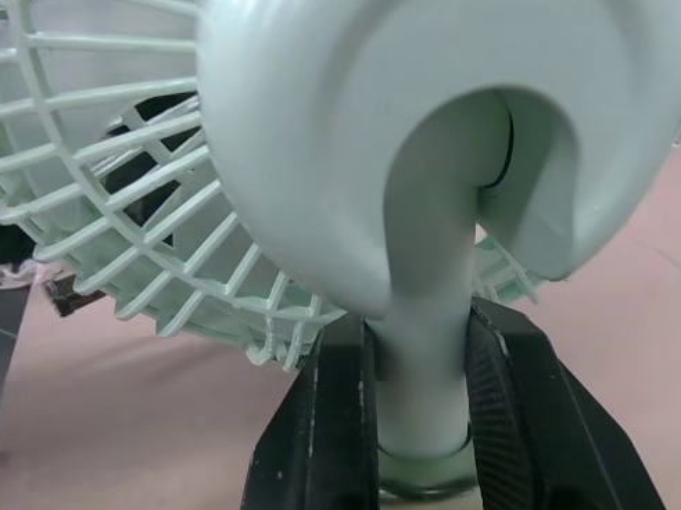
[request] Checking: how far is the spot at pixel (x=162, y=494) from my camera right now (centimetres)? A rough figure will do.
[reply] 23 centimetres
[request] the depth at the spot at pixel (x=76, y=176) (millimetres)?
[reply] 81 millimetres
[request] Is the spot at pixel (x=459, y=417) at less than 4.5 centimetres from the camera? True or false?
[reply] false
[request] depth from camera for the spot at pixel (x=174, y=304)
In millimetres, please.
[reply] 91 millimetres
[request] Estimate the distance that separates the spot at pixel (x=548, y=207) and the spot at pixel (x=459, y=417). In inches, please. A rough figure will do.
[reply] 2 inches
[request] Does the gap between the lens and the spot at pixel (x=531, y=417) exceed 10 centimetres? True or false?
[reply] false
